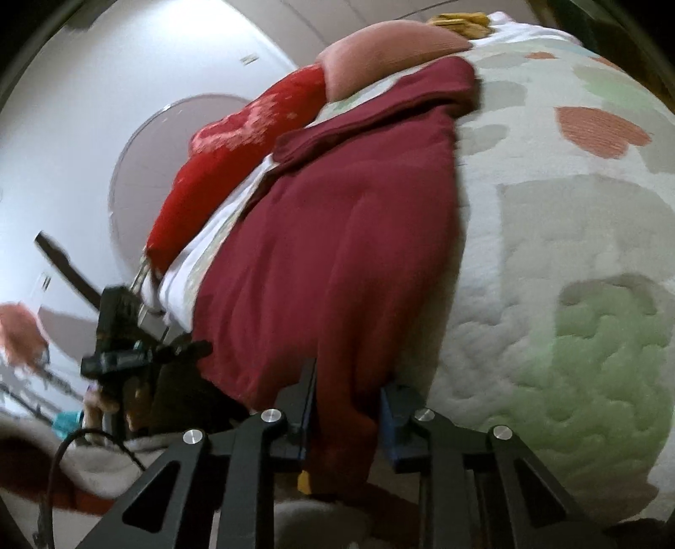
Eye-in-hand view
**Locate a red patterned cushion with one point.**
<236, 160>

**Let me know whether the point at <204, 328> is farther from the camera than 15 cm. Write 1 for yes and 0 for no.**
1

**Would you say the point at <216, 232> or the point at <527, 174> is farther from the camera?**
point at <216, 232>

